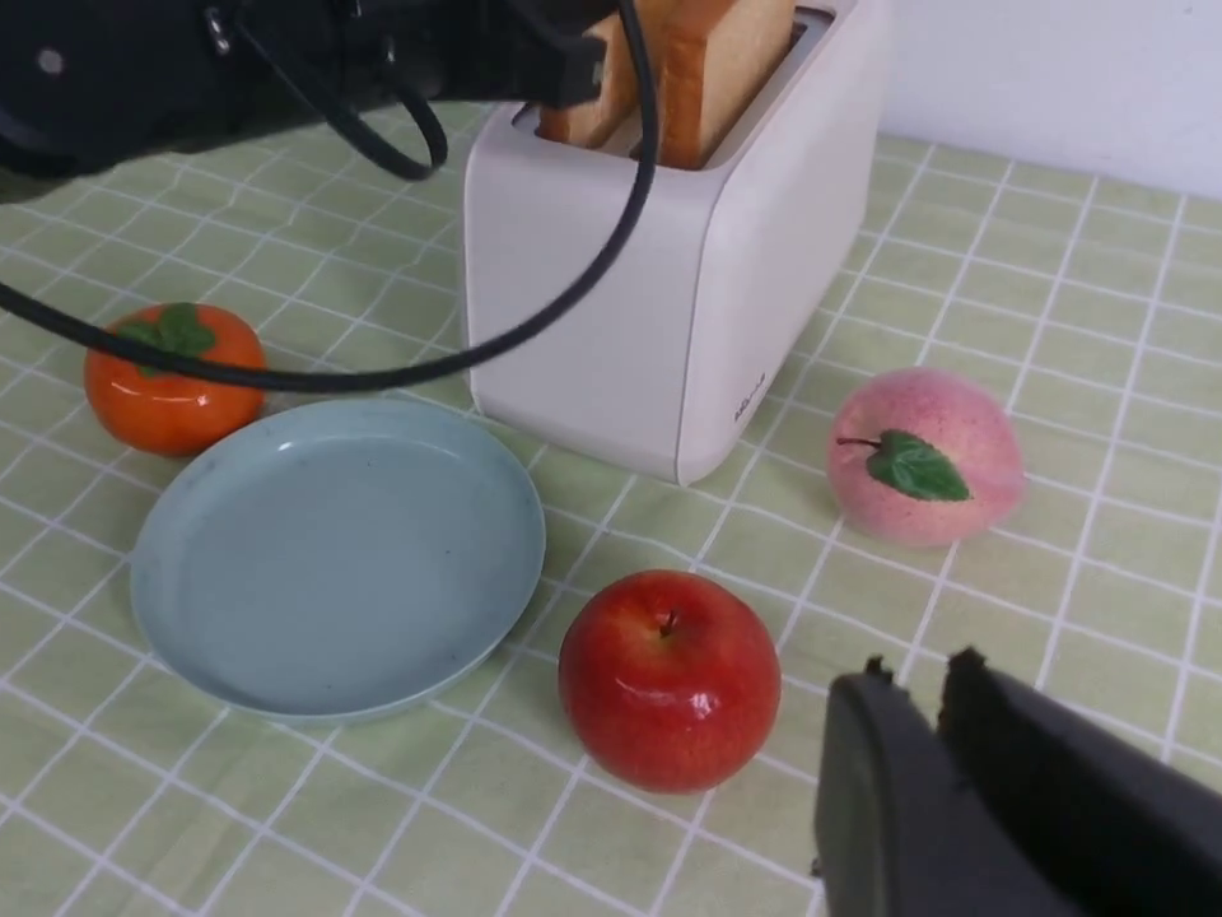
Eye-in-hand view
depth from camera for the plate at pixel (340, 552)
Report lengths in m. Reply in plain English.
The range from the camera to the plate at pixel (340, 552) is 0.539 metres.

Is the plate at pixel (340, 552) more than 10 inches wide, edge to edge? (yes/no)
No.

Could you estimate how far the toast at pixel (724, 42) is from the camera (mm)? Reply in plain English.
The toast at pixel (724, 42) appears at a camera distance of 432 millimetres.

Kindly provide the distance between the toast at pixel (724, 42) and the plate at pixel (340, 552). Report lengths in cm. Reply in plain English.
The distance of the toast at pixel (724, 42) from the plate at pixel (340, 552) is about 27.2 centimetres.

